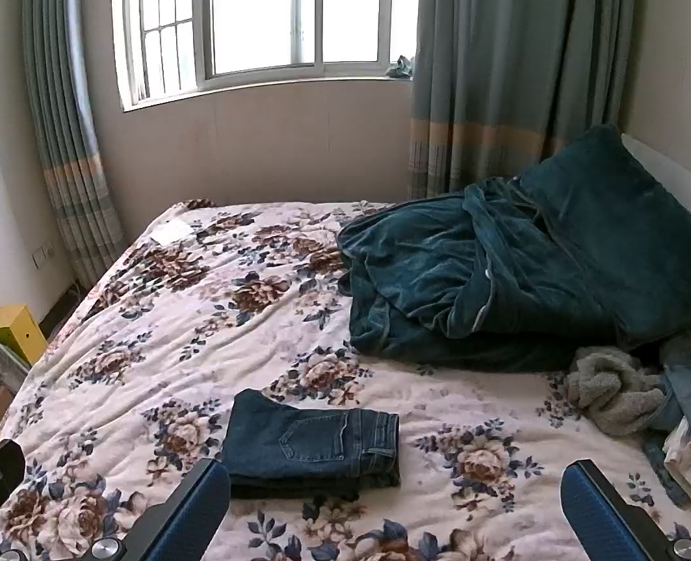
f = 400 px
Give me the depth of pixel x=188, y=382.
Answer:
approx. 91.6 cm
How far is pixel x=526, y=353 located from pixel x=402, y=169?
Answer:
approx. 105.8 cm
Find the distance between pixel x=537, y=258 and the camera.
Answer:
approx. 99.4 cm
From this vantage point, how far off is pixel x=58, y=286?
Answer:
approx. 186.9 cm
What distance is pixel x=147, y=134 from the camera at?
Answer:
approx. 172.1 cm
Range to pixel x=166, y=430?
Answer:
approx. 80.8 cm
